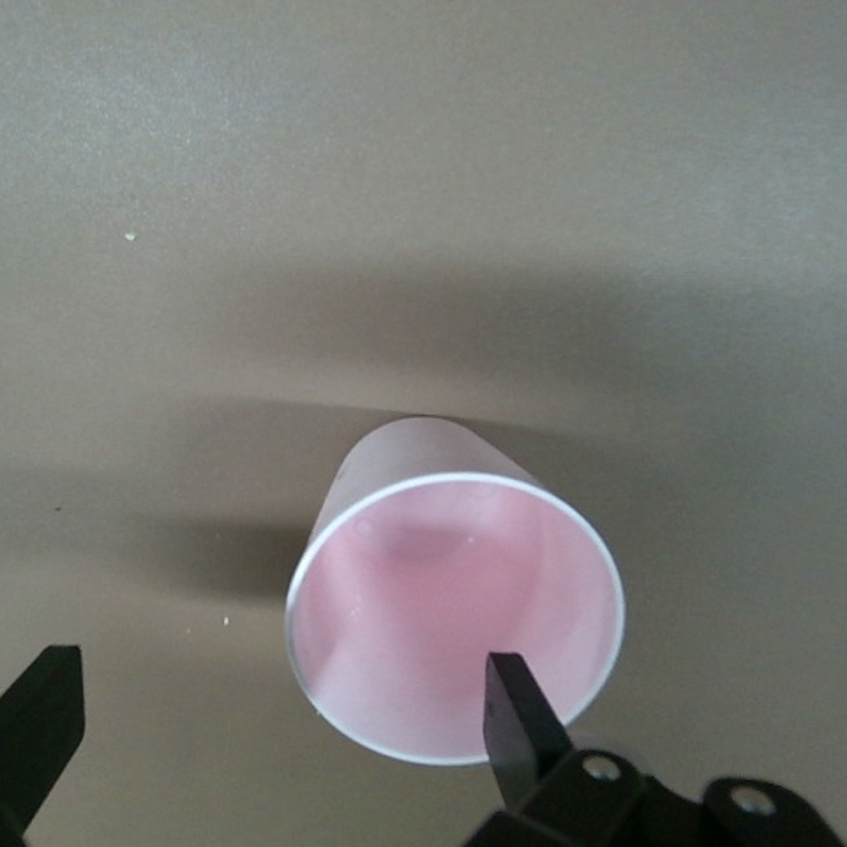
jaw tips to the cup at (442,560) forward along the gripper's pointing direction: 78 millimetres
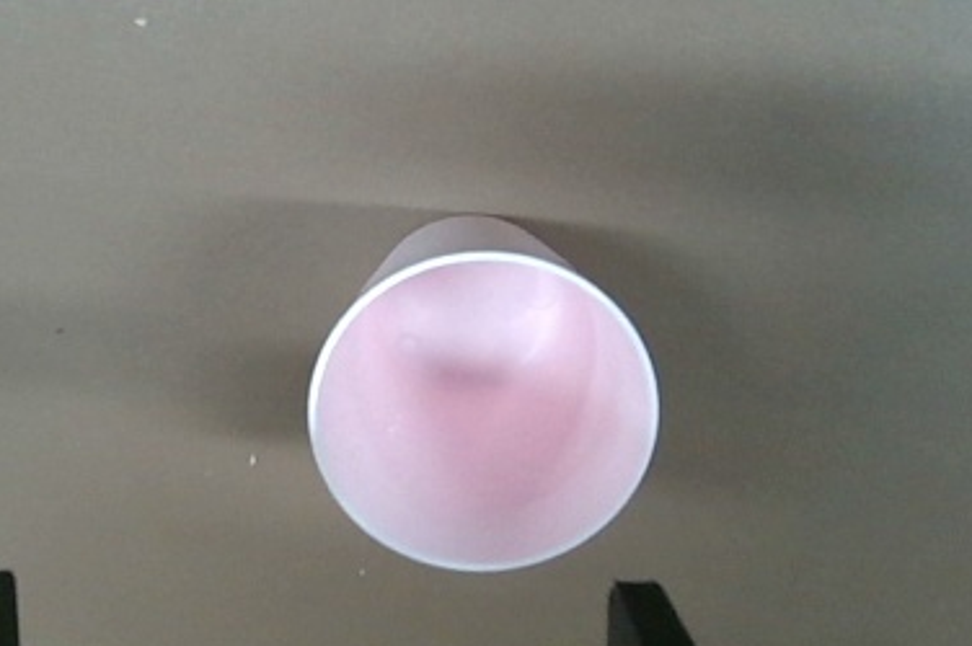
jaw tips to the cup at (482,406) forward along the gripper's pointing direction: 137 millimetres
